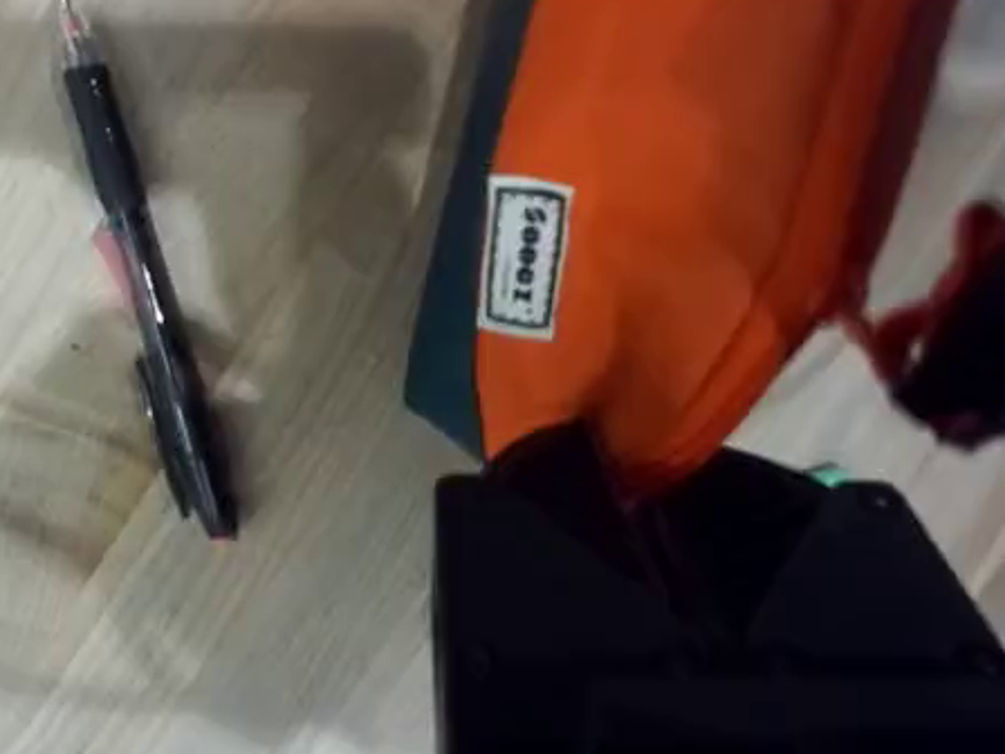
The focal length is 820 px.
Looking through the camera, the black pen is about 220mm away.
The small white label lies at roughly 194mm from the camera.
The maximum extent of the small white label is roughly 36mm.
